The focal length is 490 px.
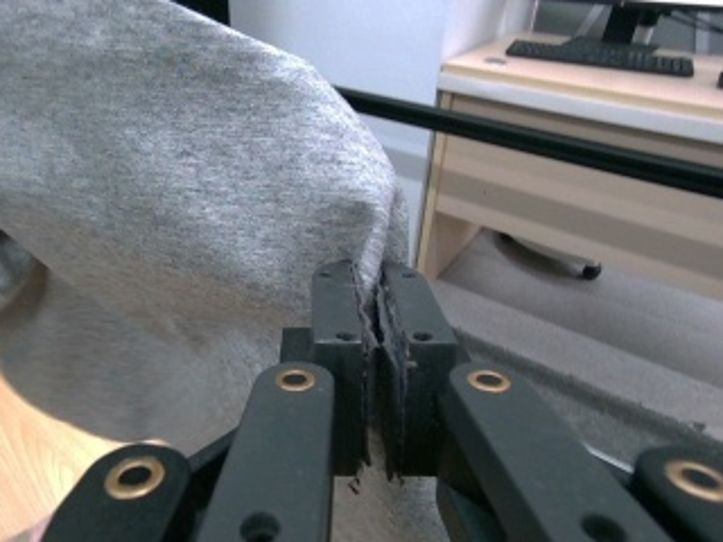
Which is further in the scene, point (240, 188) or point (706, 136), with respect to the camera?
point (706, 136)

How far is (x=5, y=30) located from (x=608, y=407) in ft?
4.703

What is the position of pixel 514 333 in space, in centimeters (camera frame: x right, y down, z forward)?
(45.2, 18.6, 150.8)

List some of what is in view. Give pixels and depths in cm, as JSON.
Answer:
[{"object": "grey hat", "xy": [161, 204], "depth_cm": 12.2}]

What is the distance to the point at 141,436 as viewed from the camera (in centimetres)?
18.8

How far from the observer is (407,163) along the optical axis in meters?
1.414

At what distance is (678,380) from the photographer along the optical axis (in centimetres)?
138.8

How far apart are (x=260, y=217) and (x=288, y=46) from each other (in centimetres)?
146.4

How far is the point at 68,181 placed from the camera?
13.2 centimetres

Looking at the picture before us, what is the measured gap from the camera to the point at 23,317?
0.615 feet

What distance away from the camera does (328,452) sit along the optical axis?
5.5 cm

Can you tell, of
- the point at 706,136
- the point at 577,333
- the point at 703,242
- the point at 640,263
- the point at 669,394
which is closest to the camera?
the point at 706,136

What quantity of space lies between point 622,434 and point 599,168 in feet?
2.350

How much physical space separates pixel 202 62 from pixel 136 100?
2.1cm

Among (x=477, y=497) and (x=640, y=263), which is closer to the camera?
(x=477, y=497)

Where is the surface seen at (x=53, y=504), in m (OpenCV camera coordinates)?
(-0.263, 0.200, 0.397)

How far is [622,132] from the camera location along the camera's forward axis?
3.548ft

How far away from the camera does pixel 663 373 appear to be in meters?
1.405
